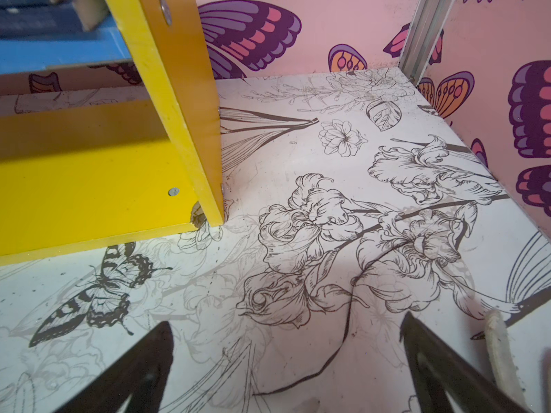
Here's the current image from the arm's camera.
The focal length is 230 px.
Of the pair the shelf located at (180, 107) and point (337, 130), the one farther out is point (337, 130).
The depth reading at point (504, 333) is 13.3 cm.
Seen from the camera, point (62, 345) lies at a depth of 16.4 cm.
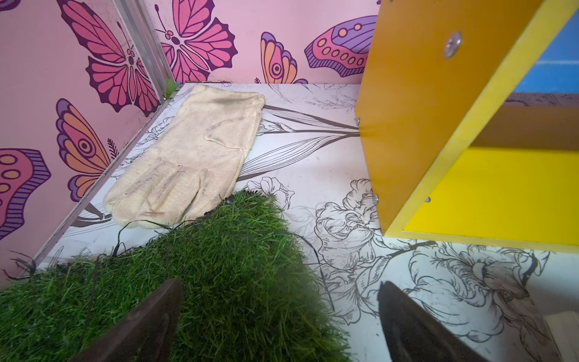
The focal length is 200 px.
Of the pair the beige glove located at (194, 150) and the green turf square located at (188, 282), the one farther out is the beige glove.
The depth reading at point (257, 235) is 15.5 cm.
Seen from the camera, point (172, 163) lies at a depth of 25.0 cm.
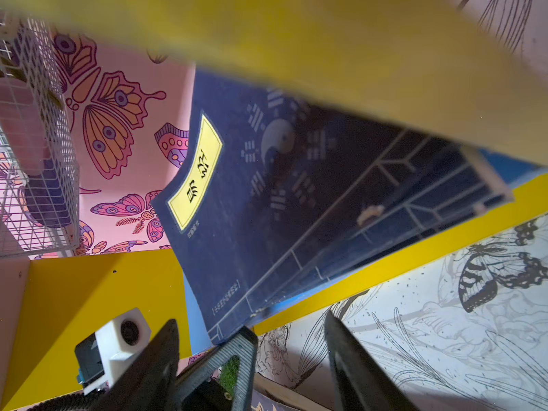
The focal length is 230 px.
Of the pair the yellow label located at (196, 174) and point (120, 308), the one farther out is point (120, 308).
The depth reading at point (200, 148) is 15.9 cm.
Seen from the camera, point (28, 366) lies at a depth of 30.4 cm.
